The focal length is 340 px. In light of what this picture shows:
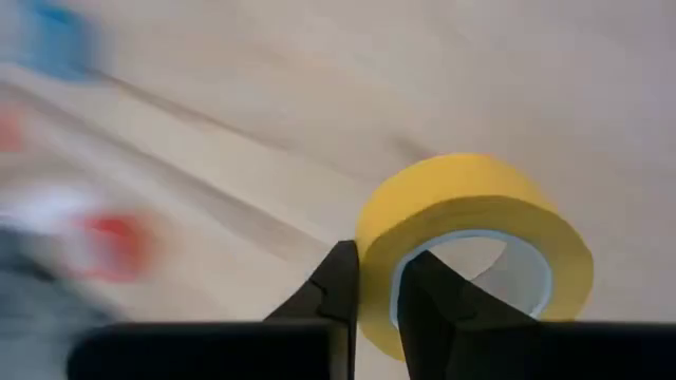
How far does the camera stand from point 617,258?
0.147 metres

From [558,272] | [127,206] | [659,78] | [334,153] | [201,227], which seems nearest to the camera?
[558,272]

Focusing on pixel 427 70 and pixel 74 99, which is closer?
pixel 427 70

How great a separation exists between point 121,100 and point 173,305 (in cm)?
20.4

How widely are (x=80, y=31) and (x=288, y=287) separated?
323 mm

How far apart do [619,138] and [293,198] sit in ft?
0.583

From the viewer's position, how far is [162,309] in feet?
1.127

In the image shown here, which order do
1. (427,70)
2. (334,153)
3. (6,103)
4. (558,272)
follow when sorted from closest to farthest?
(558,272) < (427,70) < (334,153) < (6,103)

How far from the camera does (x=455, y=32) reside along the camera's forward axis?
0.542ft

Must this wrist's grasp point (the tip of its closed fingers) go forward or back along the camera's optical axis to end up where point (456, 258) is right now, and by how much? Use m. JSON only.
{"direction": "forward", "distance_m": 0.075}

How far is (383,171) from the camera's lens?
19.7 cm

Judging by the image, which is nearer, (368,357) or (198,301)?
(368,357)

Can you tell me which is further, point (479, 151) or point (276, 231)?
point (276, 231)

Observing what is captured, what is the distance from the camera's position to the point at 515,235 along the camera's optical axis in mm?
83

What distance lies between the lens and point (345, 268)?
0.258 feet

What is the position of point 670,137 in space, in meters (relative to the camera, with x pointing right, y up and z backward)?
(0.132, 0.021, -0.133)

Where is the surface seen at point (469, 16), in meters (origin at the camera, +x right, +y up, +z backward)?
(0.063, 0.084, -0.161)

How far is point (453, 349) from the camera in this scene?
58 millimetres

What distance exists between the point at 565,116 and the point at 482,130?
0.114 ft

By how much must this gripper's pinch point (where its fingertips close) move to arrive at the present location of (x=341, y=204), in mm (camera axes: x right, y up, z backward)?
(-8, 10, -106)

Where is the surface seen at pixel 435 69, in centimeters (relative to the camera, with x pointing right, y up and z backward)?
(5.0, 6.2, -17.3)

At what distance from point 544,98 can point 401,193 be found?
10.5 centimetres

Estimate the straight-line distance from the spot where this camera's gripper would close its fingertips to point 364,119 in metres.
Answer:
0.107

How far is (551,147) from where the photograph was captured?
0.502 feet

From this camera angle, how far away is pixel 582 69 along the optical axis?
0.143 meters

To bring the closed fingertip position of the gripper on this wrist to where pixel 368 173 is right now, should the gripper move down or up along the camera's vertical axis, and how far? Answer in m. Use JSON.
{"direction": "up", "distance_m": 0.029}

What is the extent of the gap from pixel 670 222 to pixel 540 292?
0.094m
